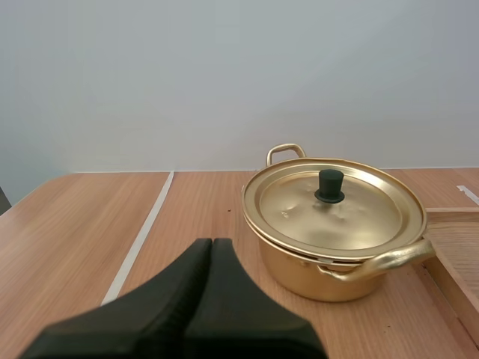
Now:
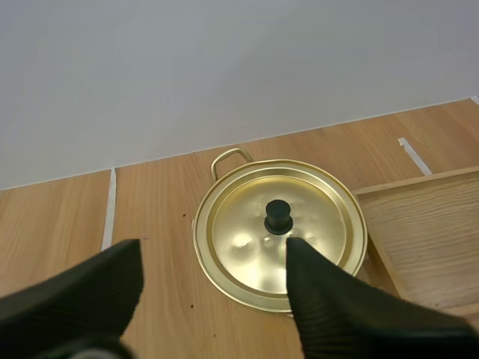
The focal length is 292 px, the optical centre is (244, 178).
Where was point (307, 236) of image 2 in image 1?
[359, 209]
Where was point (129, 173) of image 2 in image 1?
[185, 177]
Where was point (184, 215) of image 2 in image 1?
[229, 210]
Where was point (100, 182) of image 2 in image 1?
[158, 179]
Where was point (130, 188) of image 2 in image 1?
[183, 186]
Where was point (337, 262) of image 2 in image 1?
[391, 234]
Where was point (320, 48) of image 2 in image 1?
[379, 85]
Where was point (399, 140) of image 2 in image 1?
[458, 186]
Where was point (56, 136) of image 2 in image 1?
[137, 128]
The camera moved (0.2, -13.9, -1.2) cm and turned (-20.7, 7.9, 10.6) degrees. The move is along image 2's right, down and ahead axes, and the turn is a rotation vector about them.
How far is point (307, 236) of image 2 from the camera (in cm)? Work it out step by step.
Same point in image 1: (359, 209)
Lens distortion: small
Corrected for the turn = (359, 209) rotated by (20.7, -7.9, -10.6) degrees = (312, 85)
Parallax in y = 85 - 236 = -151 px
Pixels from centre = 85 - 178 = -93 px
Depth = (focal length × move down - pixels from centre × move ahead) / parallax = (292 × (-13.9) - (-93) × (-1.2)) / (-151) = (-4058.8 - 111.6) / (-151) = -4170.4 / (-151) = 27.6 cm
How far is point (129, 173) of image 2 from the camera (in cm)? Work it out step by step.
Same point in image 1: (185, 177)
Lens distortion: small
Corrected for the turn = (185, 177) rotated by (20.7, -7.9, -10.6) degrees = (127, 81)
Parallax in y = 81 - 173 = -92 px
Pixels from centre = 81 - 178 = -97 px
Depth = (focal length × move down - pixels from centre × move ahead) / parallax = (292 × (-13.9) - (-97) × (-1.2)) / (-92) = (-4058.8 - 116.4) / (-92) = -4175.2 / (-92) = 45.4 cm
